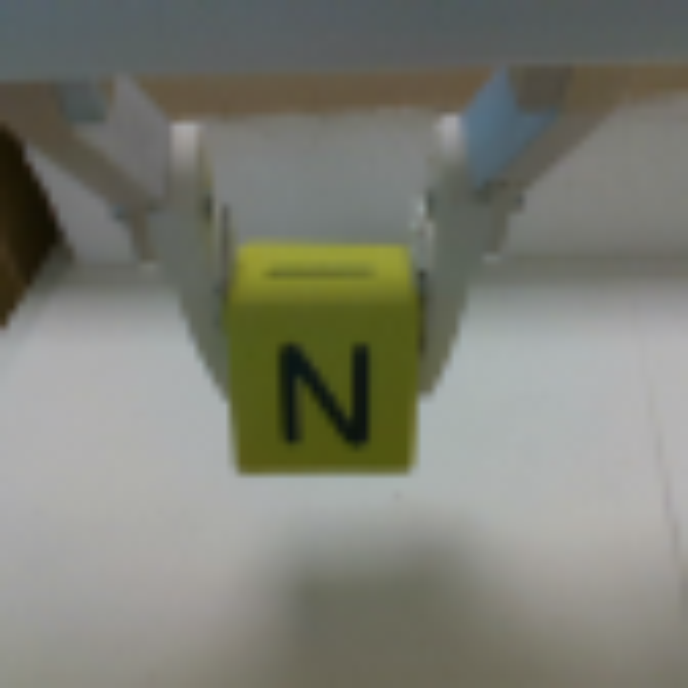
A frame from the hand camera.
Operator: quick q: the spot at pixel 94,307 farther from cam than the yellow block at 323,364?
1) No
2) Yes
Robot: 2)
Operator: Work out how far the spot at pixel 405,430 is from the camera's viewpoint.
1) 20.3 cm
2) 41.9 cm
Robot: 1)
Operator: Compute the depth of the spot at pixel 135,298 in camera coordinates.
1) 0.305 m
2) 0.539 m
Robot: 1)
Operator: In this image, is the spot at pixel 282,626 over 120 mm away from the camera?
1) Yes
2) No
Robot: 1)
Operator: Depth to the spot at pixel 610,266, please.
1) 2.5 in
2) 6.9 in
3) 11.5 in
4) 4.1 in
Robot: 3)
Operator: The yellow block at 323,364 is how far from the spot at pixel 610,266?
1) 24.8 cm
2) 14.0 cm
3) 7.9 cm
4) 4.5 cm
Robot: 2)
